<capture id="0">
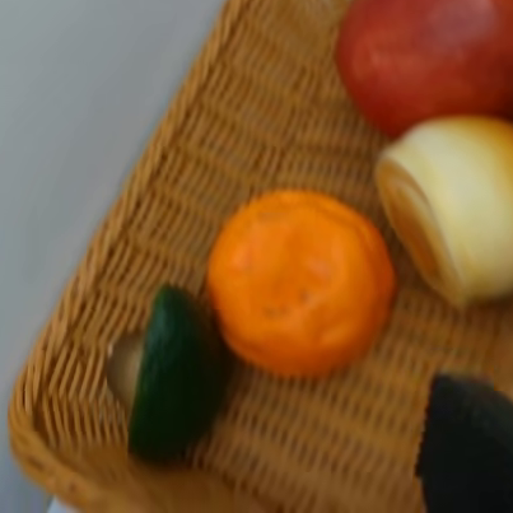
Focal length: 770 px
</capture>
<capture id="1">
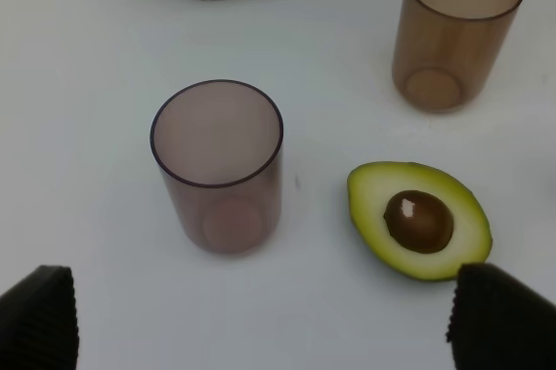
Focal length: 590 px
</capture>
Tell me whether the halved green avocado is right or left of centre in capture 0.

left

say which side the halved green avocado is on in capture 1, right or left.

right

